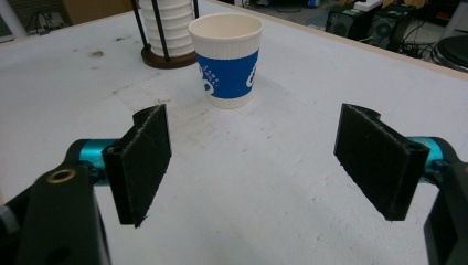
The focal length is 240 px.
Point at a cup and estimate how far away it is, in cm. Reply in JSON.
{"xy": [231, 48], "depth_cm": 23.4}
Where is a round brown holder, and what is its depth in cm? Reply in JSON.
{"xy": [155, 61], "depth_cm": 37.4}
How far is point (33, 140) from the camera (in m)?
0.264
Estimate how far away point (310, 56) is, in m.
0.392
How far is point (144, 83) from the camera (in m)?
0.345
